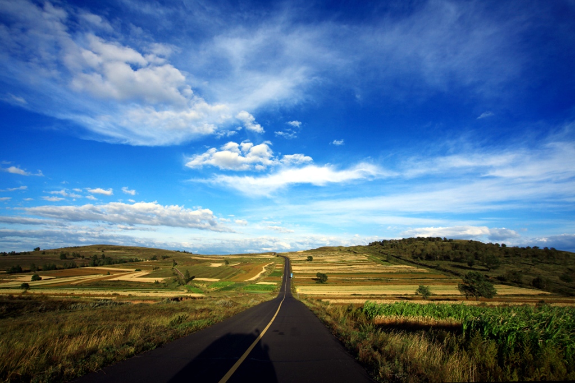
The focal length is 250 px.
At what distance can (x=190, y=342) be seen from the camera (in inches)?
348

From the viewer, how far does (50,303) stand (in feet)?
90.8

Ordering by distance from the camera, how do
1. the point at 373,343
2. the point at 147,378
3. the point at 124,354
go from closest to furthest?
the point at 147,378 → the point at 124,354 → the point at 373,343

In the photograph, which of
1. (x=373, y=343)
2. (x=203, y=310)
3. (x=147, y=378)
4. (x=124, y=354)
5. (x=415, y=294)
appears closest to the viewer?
(x=147, y=378)

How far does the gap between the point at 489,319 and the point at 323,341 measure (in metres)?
6.45

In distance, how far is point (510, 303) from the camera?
45.8m

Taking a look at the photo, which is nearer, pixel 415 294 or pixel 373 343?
pixel 373 343

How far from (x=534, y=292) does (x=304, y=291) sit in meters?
58.2

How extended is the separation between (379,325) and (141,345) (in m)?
13.4

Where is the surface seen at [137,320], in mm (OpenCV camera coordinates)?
(-8288, 7126, 13594)

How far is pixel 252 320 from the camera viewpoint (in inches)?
590

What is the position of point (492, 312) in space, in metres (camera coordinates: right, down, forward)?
(9.02, 5.31, 10.83)

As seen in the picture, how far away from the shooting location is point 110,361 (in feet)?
21.3

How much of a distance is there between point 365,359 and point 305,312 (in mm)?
15843

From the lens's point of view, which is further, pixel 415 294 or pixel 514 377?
pixel 415 294

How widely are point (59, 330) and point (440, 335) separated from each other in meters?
16.8

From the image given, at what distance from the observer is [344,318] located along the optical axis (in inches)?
583

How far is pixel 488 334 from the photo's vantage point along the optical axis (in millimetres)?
8812

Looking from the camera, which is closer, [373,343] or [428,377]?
[428,377]

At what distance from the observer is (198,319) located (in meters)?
13.8

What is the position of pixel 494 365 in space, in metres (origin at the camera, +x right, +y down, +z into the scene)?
(5.42, 4.56, 6.46)

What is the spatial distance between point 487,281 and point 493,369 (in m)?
68.6

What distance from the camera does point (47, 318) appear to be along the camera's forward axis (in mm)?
17078
